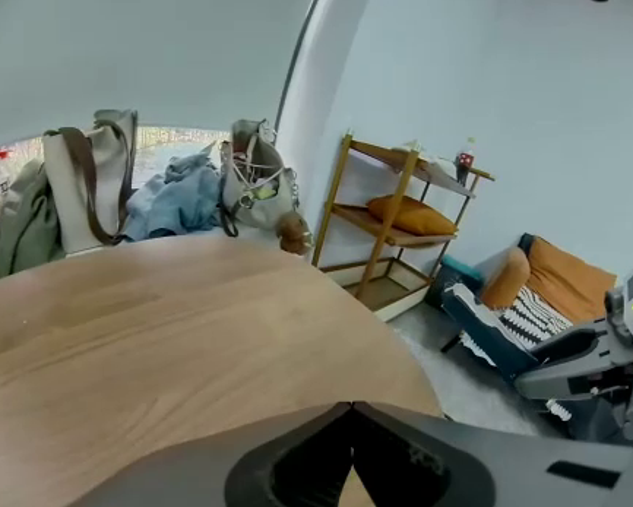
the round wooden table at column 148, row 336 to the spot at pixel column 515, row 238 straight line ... 155.6cm
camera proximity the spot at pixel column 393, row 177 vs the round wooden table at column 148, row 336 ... the round wooden table at column 148, row 336
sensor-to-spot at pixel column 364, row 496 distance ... 8.8cm
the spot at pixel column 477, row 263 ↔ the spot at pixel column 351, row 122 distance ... 112.3cm
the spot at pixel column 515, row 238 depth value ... 100.2cm
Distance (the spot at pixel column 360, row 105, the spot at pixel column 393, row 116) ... 19.4cm
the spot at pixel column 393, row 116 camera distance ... 75.9cm
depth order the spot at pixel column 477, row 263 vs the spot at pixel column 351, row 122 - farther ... the spot at pixel column 477, row 263
